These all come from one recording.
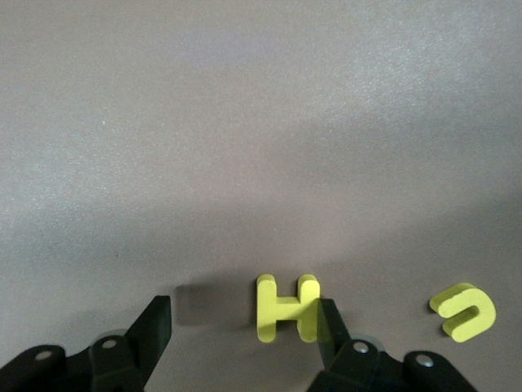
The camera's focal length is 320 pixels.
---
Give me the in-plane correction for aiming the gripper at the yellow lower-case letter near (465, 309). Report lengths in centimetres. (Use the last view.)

right 11.0 centimetres and up 0.9 centimetres

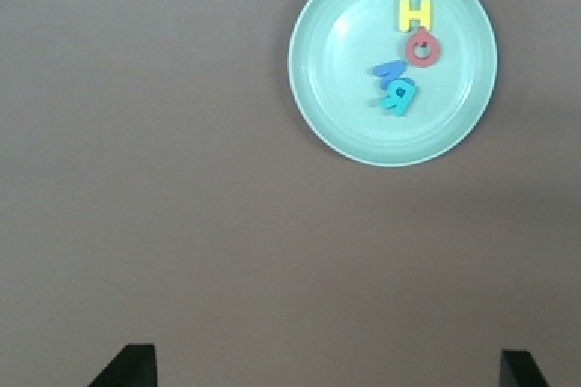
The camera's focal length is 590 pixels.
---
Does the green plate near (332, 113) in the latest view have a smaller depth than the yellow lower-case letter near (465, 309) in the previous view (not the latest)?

no

